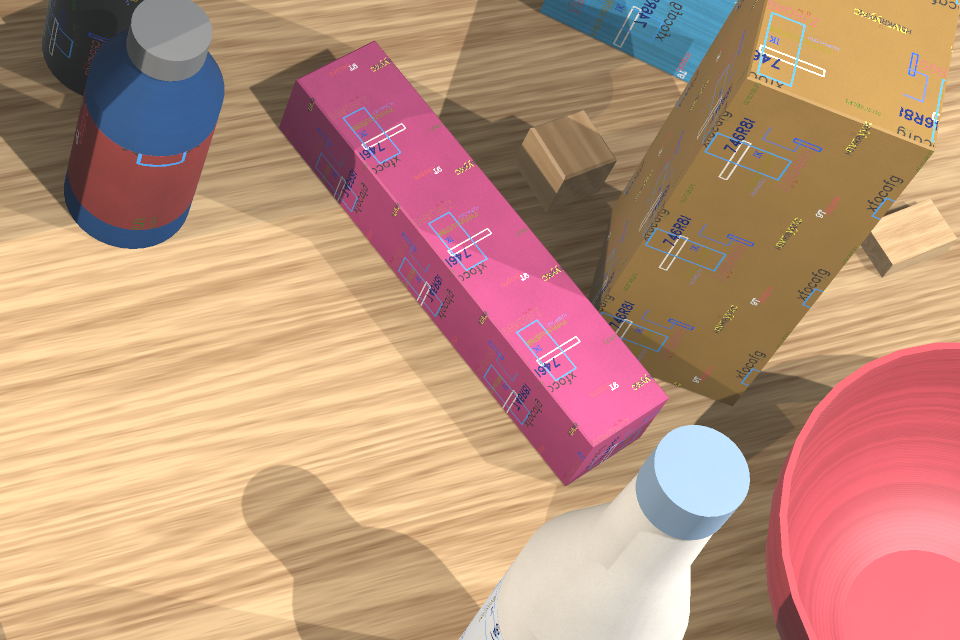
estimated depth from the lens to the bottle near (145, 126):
86.8 cm
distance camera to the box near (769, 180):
85.0 cm
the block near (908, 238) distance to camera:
103.6 cm
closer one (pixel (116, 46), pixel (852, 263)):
pixel (116, 46)
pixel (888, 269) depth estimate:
103.0 cm
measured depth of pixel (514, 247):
94.3 cm
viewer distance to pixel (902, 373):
93.0 cm
